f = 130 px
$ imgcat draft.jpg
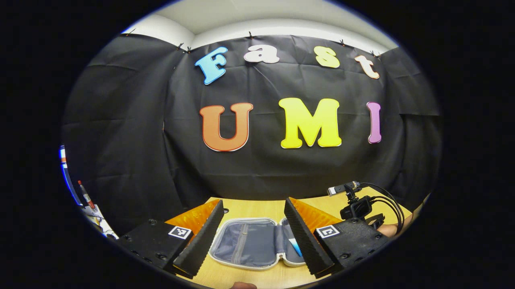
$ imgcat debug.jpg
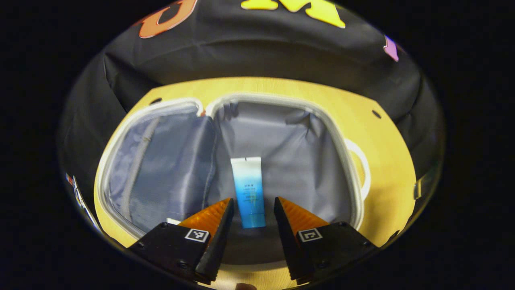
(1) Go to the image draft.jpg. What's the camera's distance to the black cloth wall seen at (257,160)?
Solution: I'd say 65.6 cm.
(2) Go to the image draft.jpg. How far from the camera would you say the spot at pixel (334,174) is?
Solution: 60.3 cm from the camera.
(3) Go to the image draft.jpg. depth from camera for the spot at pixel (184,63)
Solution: Roughly 62.4 cm from the viewpoint.
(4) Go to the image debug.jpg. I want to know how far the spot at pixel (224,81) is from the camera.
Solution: 36.9 cm, roughly.
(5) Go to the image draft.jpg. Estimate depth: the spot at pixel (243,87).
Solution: About 65.7 cm from the camera.
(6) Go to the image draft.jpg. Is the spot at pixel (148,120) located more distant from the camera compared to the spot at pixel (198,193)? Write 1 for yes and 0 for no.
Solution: 0
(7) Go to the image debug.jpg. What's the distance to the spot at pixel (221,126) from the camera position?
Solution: I'd say 20.7 cm.
